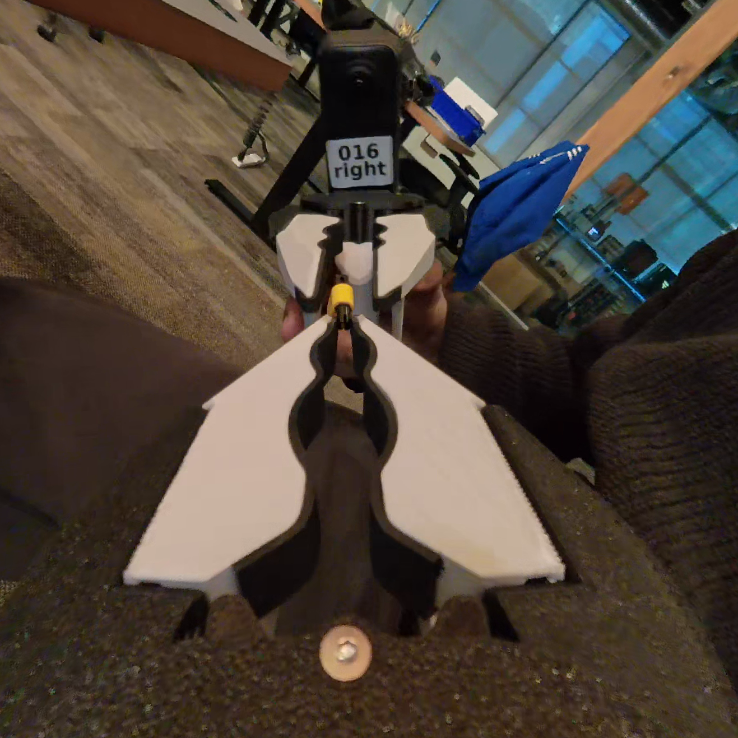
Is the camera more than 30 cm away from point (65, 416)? No.
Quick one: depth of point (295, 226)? Measured from the camera, point (295, 226) is 22.2 cm away.
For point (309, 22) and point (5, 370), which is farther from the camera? Between point (309, 22) and point (5, 370), the one lying at greater depth is point (309, 22).
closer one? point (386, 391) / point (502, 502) Between point (386, 391) and point (502, 502), the one more in the foreground is point (502, 502).
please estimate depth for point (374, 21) Point (374, 21) has a depth from the camera of 138.6 cm.
